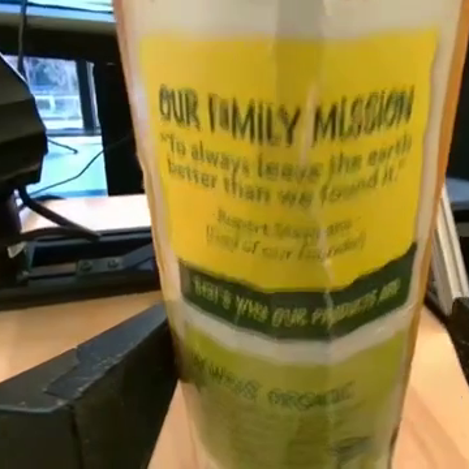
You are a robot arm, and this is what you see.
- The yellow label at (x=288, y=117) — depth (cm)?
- 5.8 cm.
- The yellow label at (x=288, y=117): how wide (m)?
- 0.043 m.
